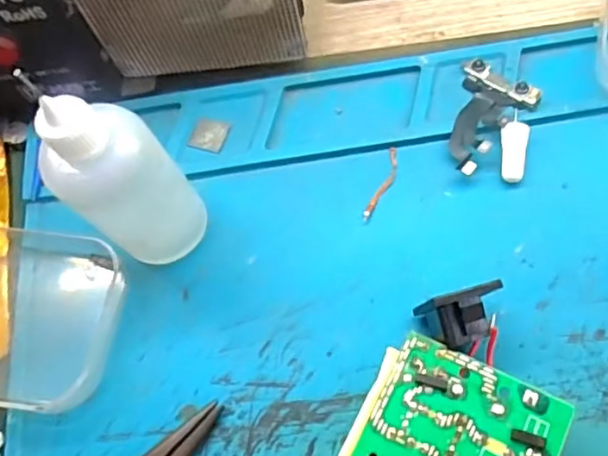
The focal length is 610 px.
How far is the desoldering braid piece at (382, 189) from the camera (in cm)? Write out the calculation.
Edge pixels: (396, 149), (366, 222)
Physical size ≈ 3.2 cm
Apparent size = √((396 − 366)² + (222 − 149)²) = 79 px
Distance = focal length × physical size ÷ apparent size = 610 × 3.2 ÷ 79 = 24.7 cm
